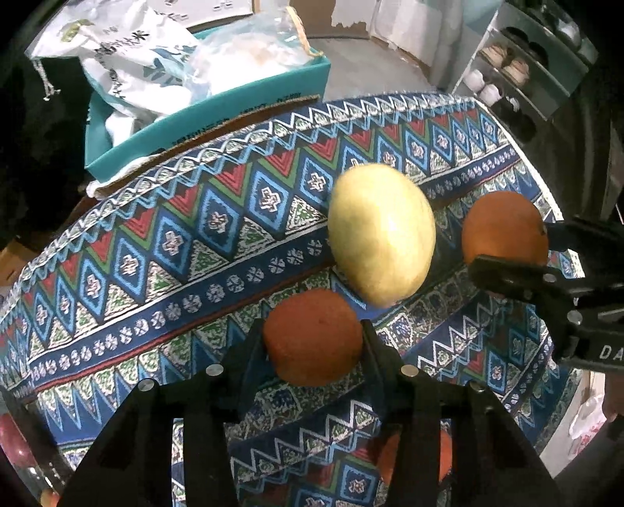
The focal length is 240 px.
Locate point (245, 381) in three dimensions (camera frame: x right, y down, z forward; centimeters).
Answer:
(-2.2, 4.1, 7.3)

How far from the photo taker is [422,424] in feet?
0.165

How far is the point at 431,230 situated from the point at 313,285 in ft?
0.259

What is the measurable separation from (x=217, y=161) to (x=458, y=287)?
202 mm

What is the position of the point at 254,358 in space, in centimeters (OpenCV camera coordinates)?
(-2.2, 3.7, 8.5)

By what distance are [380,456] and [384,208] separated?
0.142 metres

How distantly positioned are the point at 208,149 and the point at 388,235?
0.137 meters

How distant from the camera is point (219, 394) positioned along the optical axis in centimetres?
6.6

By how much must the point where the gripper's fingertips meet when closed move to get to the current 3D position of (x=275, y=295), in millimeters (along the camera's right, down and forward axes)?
(-21, -15, 16)

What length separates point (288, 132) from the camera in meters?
0.158

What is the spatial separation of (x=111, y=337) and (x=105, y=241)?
0.067 meters

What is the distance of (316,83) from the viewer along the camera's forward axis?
26.8 centimetres

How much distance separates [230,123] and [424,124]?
0.226 meters

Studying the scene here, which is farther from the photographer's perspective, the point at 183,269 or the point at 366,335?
the point at 183,269

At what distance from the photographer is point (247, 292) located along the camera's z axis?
0.470 ft

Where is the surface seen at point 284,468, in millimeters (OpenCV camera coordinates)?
(-16, 132, 110)

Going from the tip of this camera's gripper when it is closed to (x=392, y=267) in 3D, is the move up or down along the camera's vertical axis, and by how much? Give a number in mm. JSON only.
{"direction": "up", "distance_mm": 33}

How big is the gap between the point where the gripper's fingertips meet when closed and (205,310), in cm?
6.5

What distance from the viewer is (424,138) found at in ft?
0.619

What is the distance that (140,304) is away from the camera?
0.126 meters

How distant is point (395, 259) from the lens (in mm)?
108

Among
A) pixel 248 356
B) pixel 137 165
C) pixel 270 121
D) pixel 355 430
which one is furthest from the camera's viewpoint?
pixel 137 165

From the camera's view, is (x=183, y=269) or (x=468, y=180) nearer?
(x=183, y=269)

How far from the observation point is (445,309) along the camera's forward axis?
0.516ft

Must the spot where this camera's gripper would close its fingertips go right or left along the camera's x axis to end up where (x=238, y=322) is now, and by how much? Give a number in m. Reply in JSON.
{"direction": "left", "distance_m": 0.044}

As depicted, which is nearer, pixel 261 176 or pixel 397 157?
pixel 261 176

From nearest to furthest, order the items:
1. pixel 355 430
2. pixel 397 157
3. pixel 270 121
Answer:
pixel 355 430
pixel 270 121
pixel 397 157
